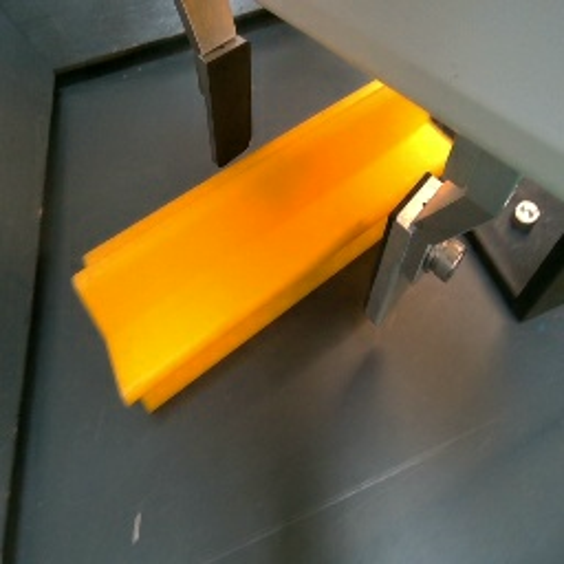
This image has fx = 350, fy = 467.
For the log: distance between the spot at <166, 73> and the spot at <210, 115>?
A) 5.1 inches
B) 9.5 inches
A)
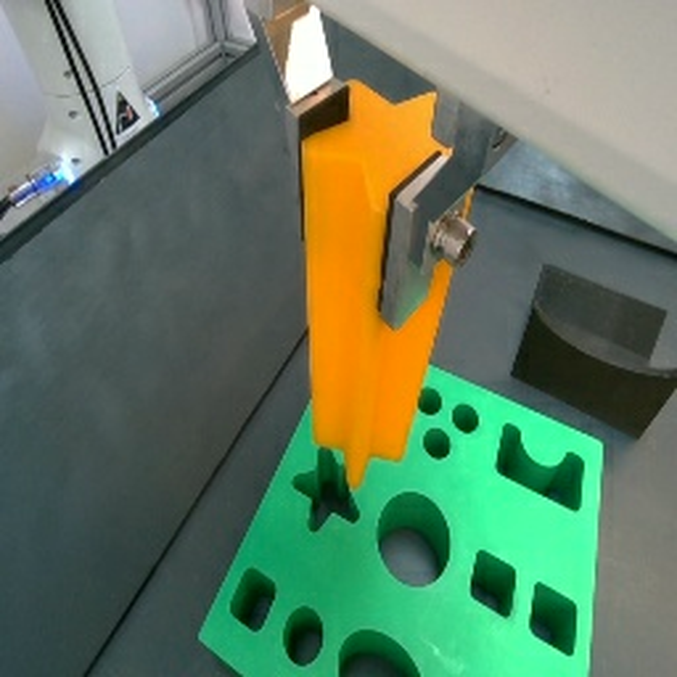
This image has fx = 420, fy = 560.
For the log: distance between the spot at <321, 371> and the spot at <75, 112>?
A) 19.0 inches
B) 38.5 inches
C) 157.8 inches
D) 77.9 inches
A)
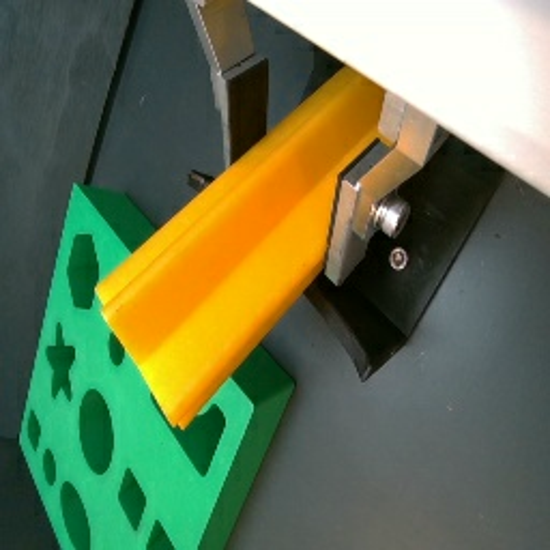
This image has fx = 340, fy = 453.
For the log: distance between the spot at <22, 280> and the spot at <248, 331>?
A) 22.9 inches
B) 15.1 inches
B)
